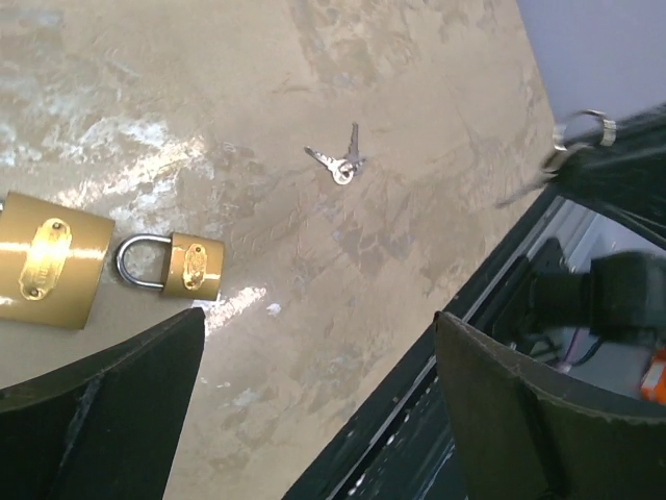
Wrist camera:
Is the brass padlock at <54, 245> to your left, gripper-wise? Yes.
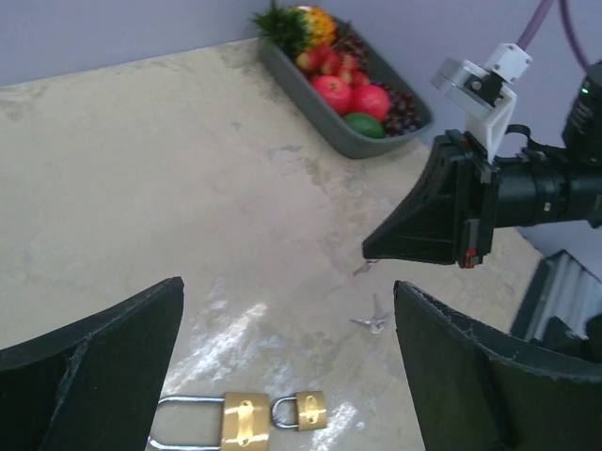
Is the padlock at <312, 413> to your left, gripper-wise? No.
